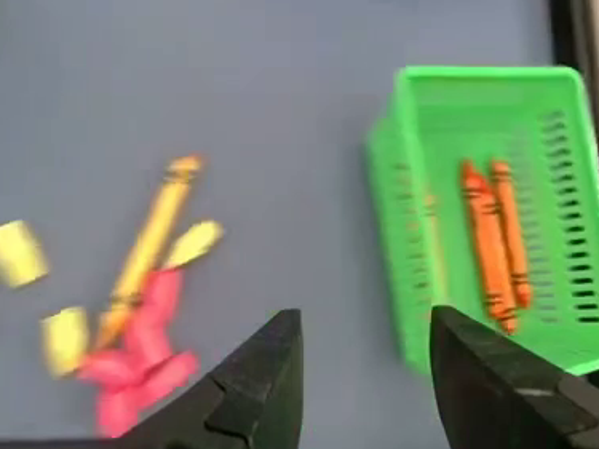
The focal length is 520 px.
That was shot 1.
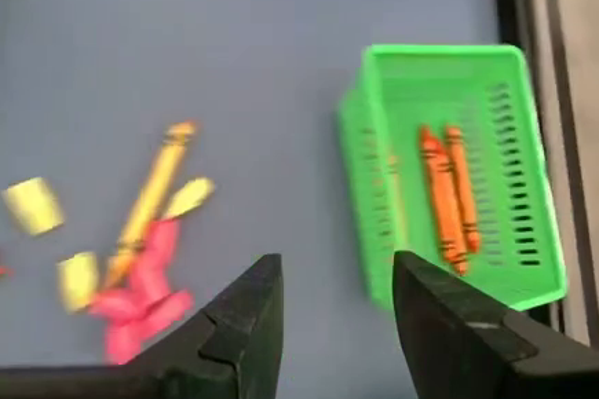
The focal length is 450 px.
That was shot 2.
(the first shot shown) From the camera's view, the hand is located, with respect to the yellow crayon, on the right.
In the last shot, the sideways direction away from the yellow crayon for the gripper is right.
